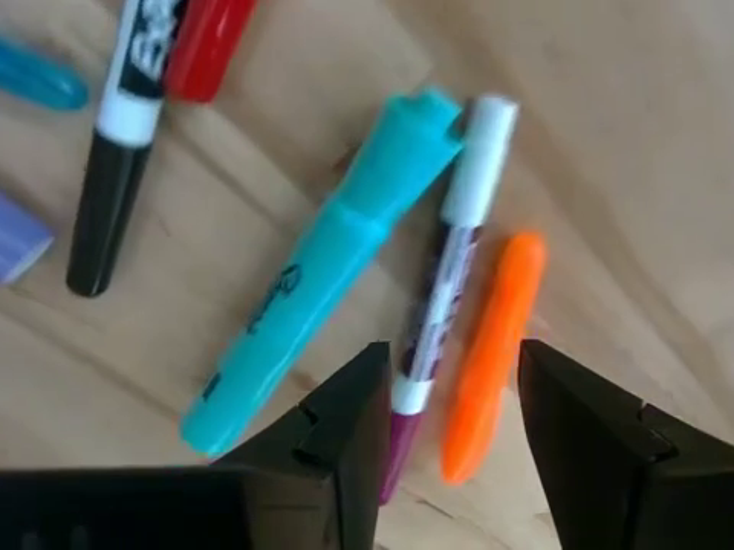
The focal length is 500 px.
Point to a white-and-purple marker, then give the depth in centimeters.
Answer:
(442,283), 12.8 centimeters

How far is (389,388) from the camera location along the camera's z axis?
0.093 m

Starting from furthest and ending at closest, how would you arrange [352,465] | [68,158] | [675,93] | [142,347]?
[142,347] → [68,158] → [675,93] → [352,465]

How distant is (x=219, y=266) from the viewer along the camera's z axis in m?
0.141

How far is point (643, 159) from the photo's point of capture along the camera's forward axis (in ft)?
0.375

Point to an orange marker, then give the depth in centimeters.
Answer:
(494, 352), 13.9 centimeters

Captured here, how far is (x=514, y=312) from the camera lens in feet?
0.432

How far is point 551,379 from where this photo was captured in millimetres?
82

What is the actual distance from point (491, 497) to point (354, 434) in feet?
0.448

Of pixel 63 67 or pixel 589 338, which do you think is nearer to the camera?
pixel 63 67

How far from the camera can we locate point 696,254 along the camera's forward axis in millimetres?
125

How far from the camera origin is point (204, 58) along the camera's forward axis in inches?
4.15

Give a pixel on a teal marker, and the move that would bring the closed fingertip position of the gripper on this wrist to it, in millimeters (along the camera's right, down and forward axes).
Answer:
(320, 283), offset (-32, -17, 16)

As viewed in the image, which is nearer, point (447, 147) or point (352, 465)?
point (352, 465)

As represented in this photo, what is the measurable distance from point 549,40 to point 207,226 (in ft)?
0.312

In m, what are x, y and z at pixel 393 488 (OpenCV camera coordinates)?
(0.010, 0.074, 0.171)

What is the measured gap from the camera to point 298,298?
126 mm

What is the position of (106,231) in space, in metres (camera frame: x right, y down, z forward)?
(-0.064, -0.011, 0.129)

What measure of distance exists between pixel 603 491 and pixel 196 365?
0.128 meters

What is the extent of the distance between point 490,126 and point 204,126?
6.7 cm
